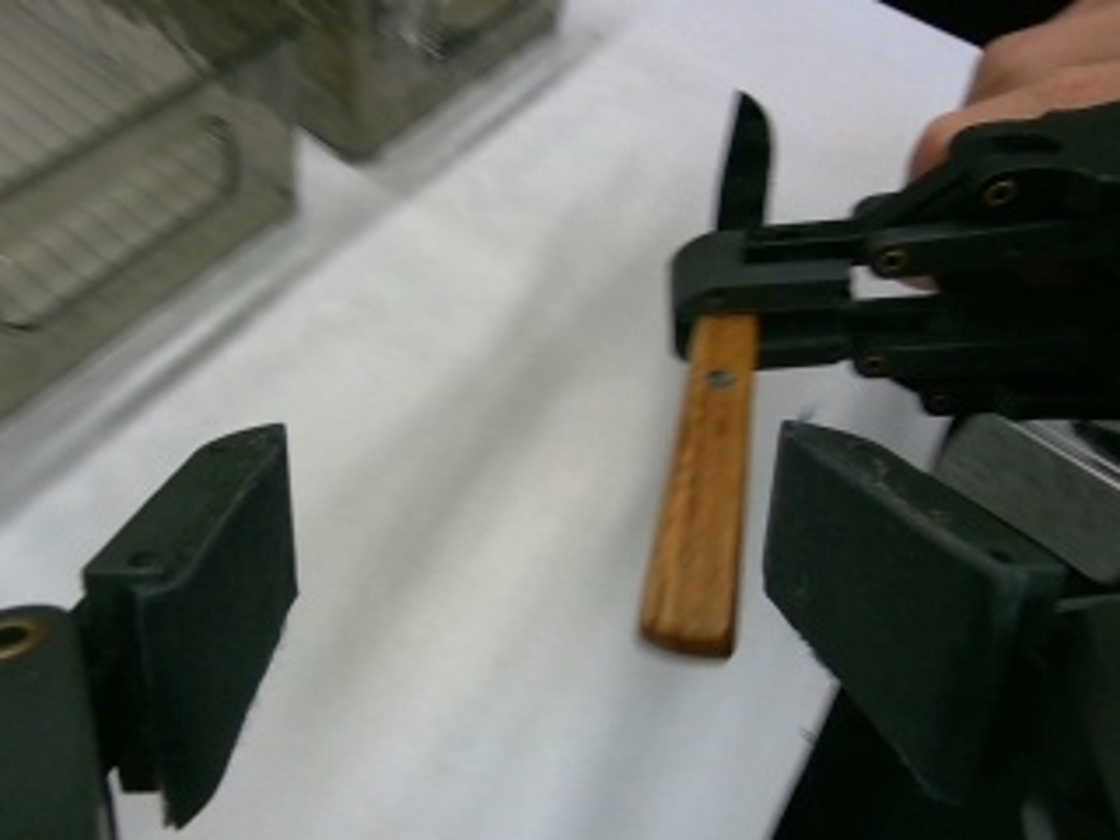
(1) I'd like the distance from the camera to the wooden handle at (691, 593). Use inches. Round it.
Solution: 5
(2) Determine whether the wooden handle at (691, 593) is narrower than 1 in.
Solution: Yes
